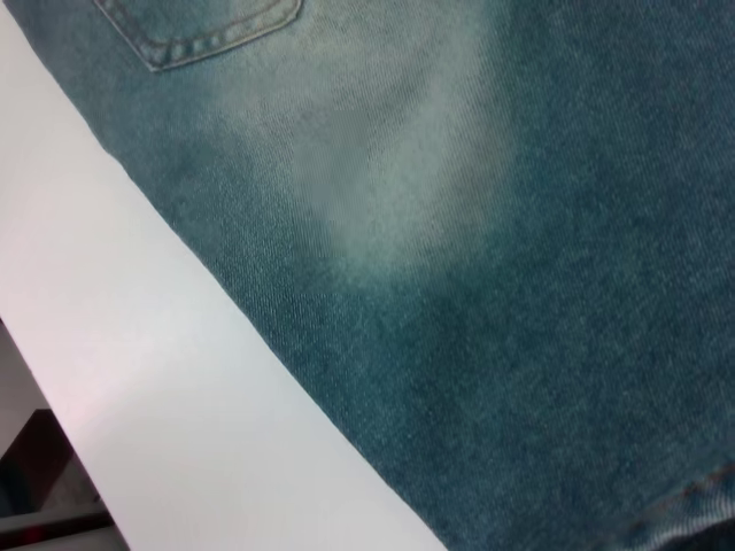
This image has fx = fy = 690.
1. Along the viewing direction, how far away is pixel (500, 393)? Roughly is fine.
8 in
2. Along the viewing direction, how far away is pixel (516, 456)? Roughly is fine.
8 in
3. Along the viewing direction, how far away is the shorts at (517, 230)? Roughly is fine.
9 in
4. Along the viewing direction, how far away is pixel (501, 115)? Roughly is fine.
9 in
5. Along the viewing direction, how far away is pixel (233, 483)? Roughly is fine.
10 in
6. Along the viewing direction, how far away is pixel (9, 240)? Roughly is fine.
12 in
